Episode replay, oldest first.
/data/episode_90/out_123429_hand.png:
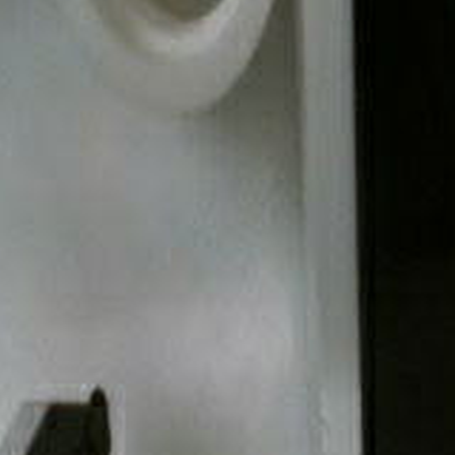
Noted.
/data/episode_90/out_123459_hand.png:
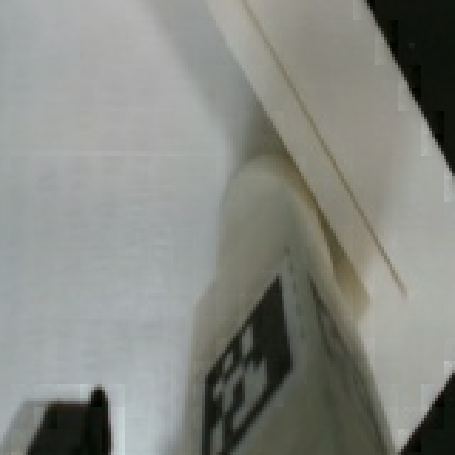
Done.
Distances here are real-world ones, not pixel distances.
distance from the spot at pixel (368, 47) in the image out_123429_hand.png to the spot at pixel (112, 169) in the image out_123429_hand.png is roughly 5.5 cm
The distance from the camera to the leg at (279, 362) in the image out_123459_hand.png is 7.5 cm.
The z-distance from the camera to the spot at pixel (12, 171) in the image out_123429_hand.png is 10.1 cm.
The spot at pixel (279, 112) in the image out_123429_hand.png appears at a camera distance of 9.6 cm.
